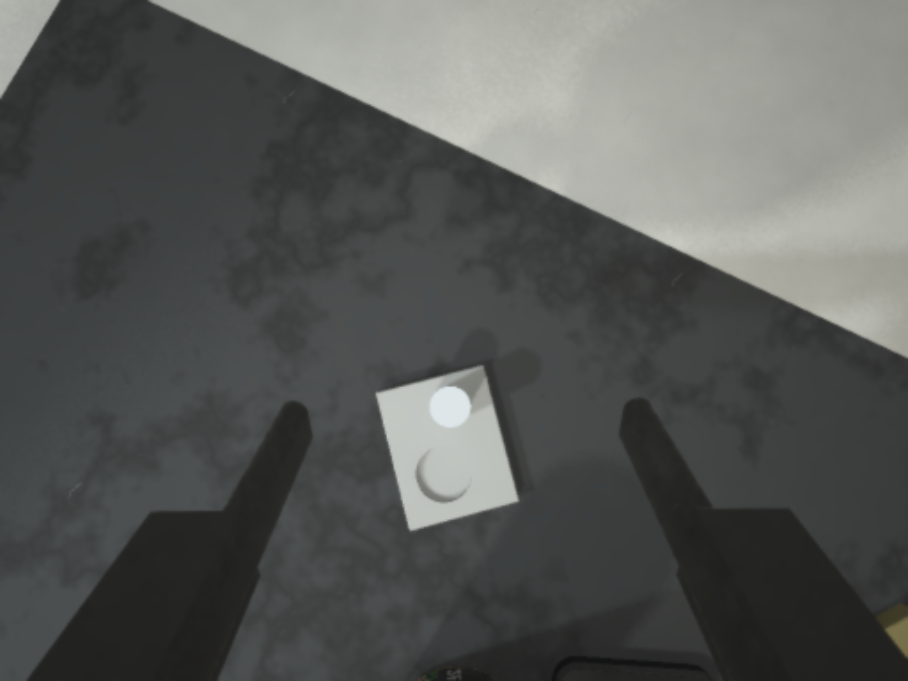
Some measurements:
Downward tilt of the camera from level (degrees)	85 degrees
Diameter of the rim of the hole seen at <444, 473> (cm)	2.6cm
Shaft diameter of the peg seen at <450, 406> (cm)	1.7cm
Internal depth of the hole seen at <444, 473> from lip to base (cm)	0.3cm
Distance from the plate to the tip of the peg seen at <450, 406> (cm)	2.4cm
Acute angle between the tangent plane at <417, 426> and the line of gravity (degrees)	90 degrees
